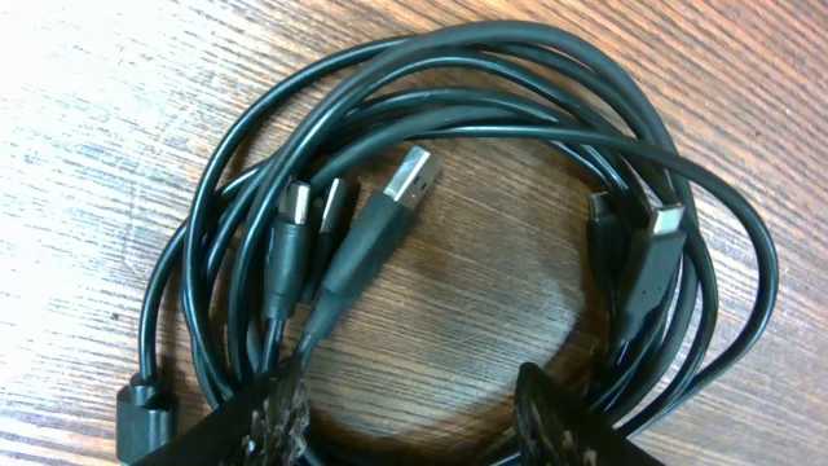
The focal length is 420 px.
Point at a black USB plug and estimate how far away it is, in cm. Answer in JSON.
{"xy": [383, 221], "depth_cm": 9.1}
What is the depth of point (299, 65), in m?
0.093
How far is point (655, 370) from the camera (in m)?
0.119
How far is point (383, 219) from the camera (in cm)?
9.1
